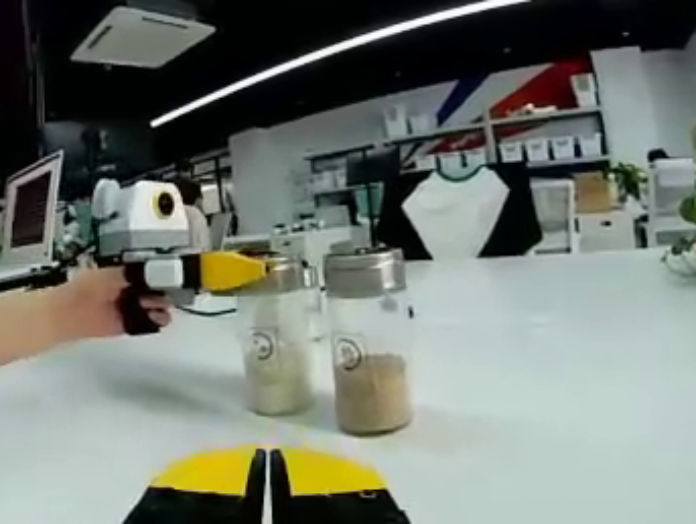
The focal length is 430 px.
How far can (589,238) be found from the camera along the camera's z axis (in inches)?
94.71

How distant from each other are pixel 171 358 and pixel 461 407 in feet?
1.17

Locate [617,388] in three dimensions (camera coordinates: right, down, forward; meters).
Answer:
(0.218, 0.098, 0.279)

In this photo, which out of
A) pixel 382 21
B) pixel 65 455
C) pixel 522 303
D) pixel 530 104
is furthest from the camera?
pixel 530 104

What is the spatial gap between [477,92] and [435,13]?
1.85 metres

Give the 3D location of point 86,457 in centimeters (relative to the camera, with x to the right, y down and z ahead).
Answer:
(-18.1, 14.5, 24.2)

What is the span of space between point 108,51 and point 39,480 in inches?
145.47

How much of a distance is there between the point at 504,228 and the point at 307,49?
3.76m

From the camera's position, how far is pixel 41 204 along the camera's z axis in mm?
755

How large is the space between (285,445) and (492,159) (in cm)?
507.0

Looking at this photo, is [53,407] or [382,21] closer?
[53,407]

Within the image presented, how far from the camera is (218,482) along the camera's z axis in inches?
3.28

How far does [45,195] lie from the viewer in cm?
74.9

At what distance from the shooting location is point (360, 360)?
27.3cm

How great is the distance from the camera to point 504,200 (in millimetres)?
1125

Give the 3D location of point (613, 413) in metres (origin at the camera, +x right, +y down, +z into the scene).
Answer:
(0.193, 0.104, 0.248)

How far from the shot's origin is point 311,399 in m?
0.33

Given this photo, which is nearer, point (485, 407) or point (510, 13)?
point (485, 407)

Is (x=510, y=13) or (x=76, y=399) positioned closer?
(x=76, y=399)

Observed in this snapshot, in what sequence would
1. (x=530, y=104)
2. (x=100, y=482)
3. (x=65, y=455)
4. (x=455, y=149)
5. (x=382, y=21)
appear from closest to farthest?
(x=100, y=482)
(x=65, y=455)
(x=382, y=21)
(x=530, y=104)
(x=455, y=149)

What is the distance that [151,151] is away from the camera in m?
2.28

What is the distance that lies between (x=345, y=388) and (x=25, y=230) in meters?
0.91

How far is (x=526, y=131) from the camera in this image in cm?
460.2
